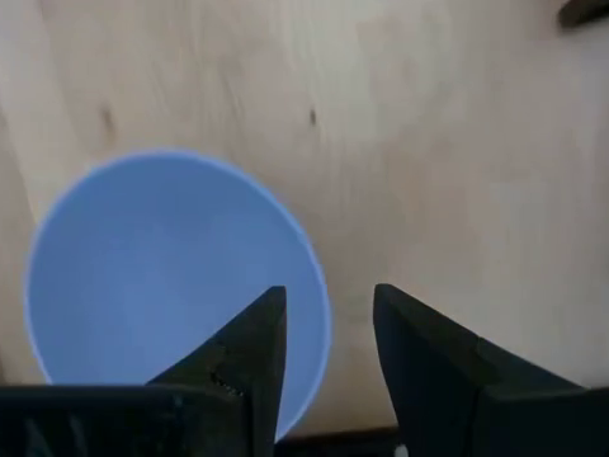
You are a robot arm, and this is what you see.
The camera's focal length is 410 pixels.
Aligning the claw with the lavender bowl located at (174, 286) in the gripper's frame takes 7.7 cm left and 5.6 cm down.
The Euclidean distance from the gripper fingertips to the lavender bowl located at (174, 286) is 14.9 cm.
